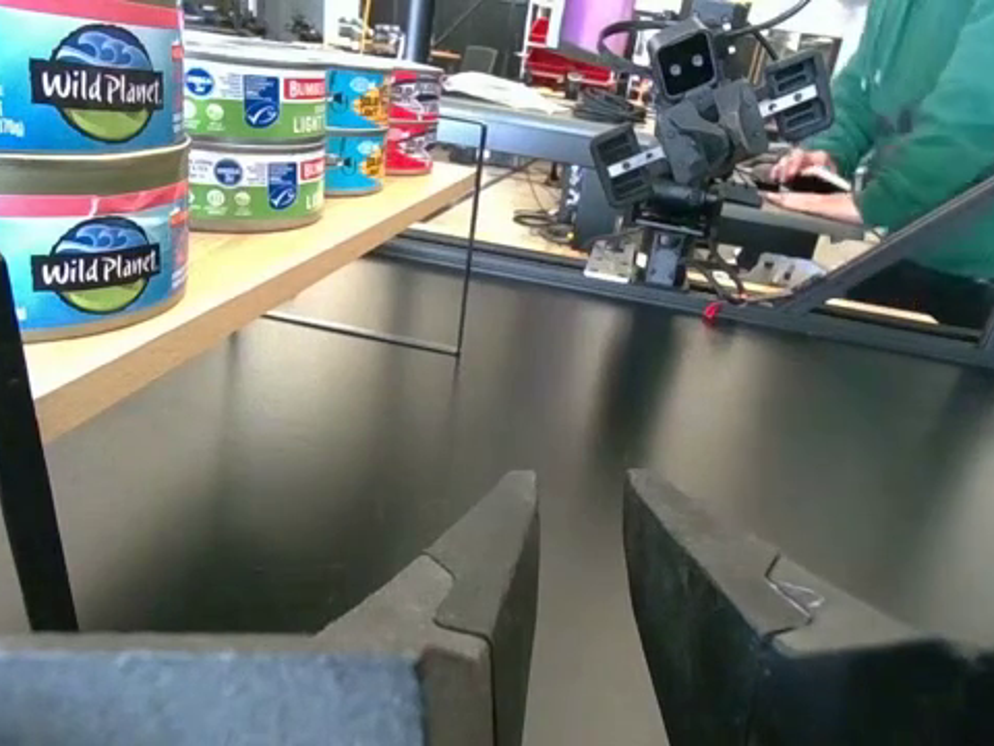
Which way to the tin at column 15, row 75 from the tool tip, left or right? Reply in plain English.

The tin at column 15, row 75 lies to the gripper's left.

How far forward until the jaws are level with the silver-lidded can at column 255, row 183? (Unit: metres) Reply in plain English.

The approach depth from the fingertips to the silver-lidded can at column 255, row 183 is about 0.174 metres.

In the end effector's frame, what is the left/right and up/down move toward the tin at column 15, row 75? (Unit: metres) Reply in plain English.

In the gripper frame, pointing the fingers straight at the tin at column 15, row 75 calls for a shift of 0.118 metres to the left and 0.068 metres up.

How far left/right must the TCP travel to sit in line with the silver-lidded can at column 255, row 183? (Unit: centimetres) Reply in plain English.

Seen from the wrist camera, the silver-lidded can at column 255, row 183 is offset from the fingertips by 11.4 centimetres to the left.

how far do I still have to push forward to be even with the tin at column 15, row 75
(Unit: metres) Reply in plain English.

In the pointing direction, the distance still to close between the jaws and the tin at column 15, row 75 is 0.057 metres.

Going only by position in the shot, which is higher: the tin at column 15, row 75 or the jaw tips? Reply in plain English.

The tin at column 15, row 75 is higher in the shot.

